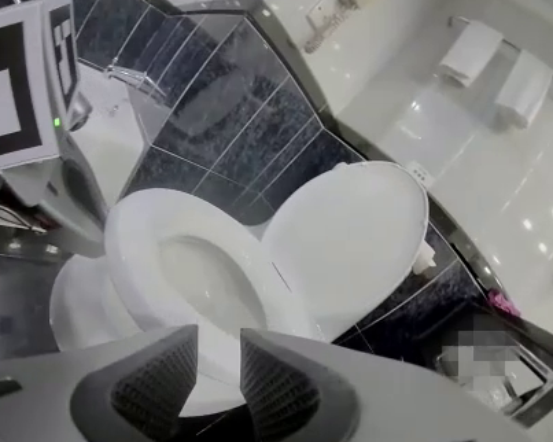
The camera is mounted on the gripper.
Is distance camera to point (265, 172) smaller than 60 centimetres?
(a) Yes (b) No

(b) No

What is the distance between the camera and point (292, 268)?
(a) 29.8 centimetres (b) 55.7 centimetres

(b) 55.7 centimetres

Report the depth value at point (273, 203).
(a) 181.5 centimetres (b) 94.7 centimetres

(b) 94.7 centimetres

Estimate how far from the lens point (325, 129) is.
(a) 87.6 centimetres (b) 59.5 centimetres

(a) 87.6 centimetres

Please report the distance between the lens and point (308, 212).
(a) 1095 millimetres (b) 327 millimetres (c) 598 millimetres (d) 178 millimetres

(c) 598 millimetres

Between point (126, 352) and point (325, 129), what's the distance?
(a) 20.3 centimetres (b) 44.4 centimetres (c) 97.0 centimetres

(c) 97.0 centimetres

